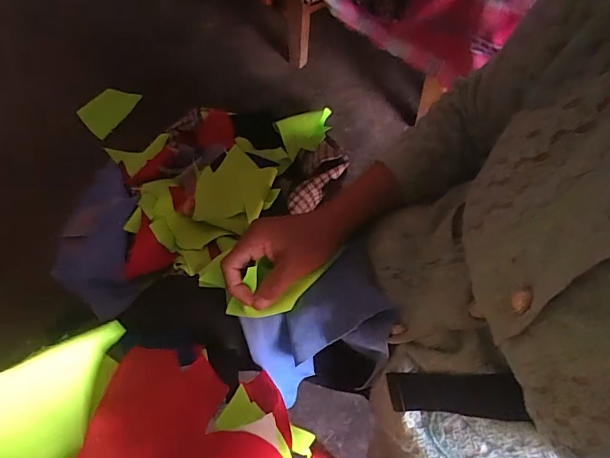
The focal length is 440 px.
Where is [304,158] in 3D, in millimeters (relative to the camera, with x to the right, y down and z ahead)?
(-1, -148, 920)

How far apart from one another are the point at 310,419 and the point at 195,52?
1.007 m

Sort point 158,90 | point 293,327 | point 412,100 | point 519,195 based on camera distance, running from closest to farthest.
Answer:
point 519,195 → point 293,327 → point 412,100 → point 158,90

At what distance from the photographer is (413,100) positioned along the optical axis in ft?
3.536

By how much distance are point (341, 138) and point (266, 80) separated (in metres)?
0.264

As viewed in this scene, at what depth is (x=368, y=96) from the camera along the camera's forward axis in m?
1.091

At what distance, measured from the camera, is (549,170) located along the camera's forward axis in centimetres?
25.7

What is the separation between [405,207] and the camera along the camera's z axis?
0.447 m

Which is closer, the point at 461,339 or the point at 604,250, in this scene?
the point at 604,250

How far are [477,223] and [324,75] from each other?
89.7cm

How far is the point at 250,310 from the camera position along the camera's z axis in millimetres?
411

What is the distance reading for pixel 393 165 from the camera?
0.432m

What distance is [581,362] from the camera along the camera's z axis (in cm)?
23.9

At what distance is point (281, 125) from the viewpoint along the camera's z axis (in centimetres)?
94.2

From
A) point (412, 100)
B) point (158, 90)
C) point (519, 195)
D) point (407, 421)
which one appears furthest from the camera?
point (158, 90)

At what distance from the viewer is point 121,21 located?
1.391m

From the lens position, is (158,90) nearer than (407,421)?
No

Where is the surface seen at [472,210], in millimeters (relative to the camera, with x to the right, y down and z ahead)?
(120, -14, 319)

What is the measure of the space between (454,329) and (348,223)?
0.144m

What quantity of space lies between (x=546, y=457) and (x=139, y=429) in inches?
11.45

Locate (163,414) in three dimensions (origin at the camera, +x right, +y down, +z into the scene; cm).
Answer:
(-10.7, 14.0, 33.2)

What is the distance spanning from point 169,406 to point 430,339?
0.208m

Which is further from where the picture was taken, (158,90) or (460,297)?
(158,90)
